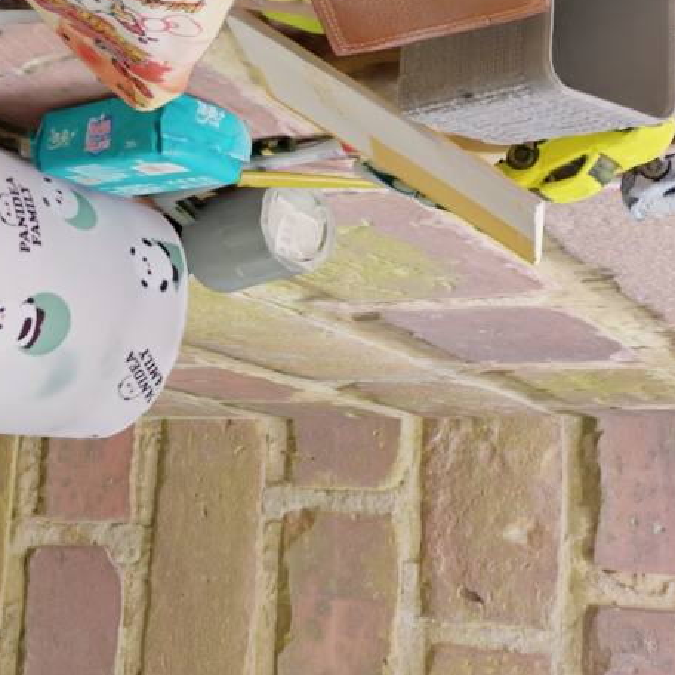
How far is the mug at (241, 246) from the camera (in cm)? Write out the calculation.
Endpoints: (185, 254), (333, 213)
Real span ~ 12.4 cm
Apparent span = sqrt((333 - 185)**2 + (254 - 213)**2) = 154 px
Focal length ~ 1360 px
Depth = focal length * real span / apparent span = 1360 * 12.4 / 154 = 109.5 cm
